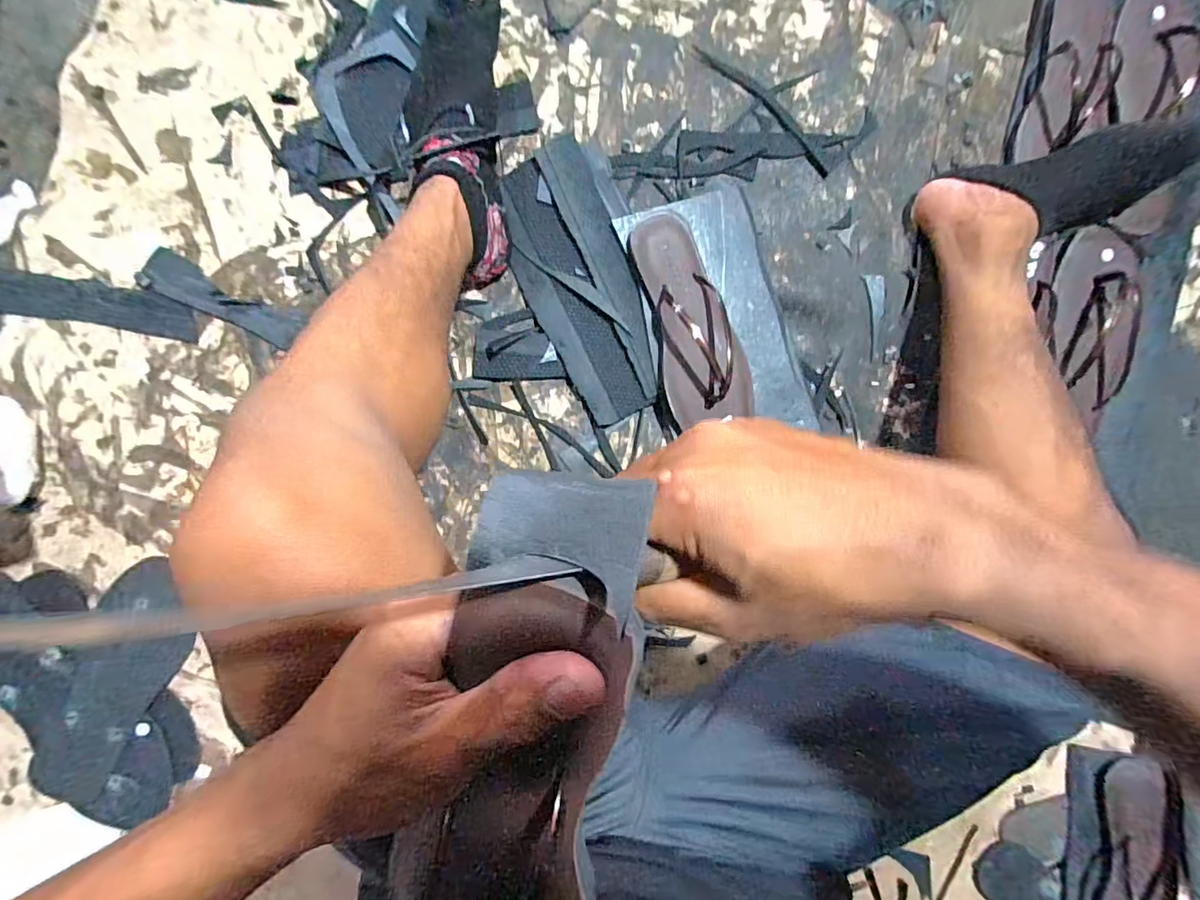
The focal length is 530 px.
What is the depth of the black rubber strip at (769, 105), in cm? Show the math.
Edge pixels: (697, 46), (829, 172)
Real span ~ 19.3 cm
Span in the image = sqrt((829 - 697)**2 + (172 - 46)**2) = 182 px
Distance = focal length * real span / span in the image = 530 * 19.3 / 182 = 56.2 cm
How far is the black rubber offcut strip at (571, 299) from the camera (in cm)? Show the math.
Edge pixels: (530, 159), (628, 418)
Real span ~ 28.3 cm
Span in the image = sqrt((628 - 530)**2 + (418 - 159)**2) = 277 px
Distance = focal length * real span / span in the image = 530 * 28.3 / 277 = 54.1 cm
